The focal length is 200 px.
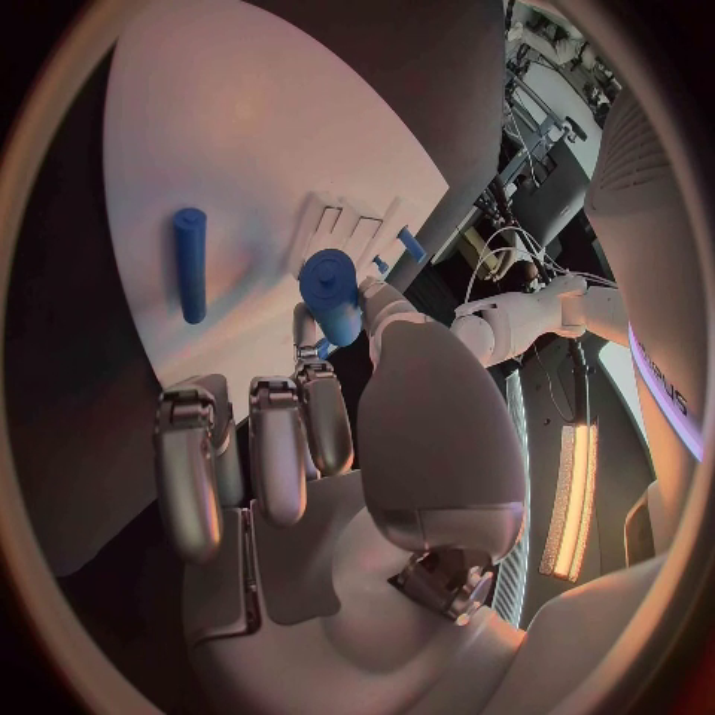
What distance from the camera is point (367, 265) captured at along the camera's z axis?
245 millimetres

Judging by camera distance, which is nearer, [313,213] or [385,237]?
[313,213]

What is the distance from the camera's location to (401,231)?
24.1 centimetres

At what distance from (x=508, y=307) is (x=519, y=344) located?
0.199 feet

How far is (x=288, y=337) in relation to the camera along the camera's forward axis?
241mm

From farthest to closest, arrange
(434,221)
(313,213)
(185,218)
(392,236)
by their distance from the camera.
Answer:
(434,221) > (392,236) > (313,213) > (185,218)

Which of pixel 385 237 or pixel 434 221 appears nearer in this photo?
pixel 385 237

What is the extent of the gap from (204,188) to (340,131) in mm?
78

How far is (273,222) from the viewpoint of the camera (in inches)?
4.20

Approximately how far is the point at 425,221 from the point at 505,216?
54.6cm

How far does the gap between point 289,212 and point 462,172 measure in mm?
340

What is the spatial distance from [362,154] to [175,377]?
0.19 m

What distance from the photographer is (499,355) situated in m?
0.32

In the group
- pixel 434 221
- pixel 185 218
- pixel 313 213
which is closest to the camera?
pixel 185 218

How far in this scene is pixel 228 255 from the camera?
0.10 m

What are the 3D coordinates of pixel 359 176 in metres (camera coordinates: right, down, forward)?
(0.006, -0.109, 0.128)

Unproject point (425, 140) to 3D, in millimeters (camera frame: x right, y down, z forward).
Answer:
(70, -166, 142)

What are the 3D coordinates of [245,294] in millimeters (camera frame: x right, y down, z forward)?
(-78, -37, 131)

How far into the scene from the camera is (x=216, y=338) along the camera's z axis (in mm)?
136

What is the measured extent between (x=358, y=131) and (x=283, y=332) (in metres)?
0.18

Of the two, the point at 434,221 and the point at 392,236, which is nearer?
the point at 392,236

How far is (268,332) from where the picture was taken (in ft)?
0.65

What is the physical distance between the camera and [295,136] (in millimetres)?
75
